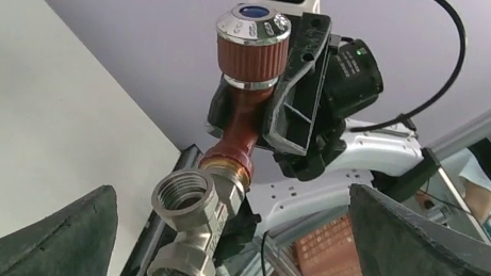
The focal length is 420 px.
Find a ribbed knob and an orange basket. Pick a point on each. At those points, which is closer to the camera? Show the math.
Ribbed knob: pixel (252, 33), depth: about 20.3 cm
Orange basket: pixel (326, 254), depth: about 96.6 cm
Compare the depths: 20.3 < 96.6
Answer: ribbed knob
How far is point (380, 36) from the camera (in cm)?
76.5
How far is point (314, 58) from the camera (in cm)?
27.5
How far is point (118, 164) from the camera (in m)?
0.656
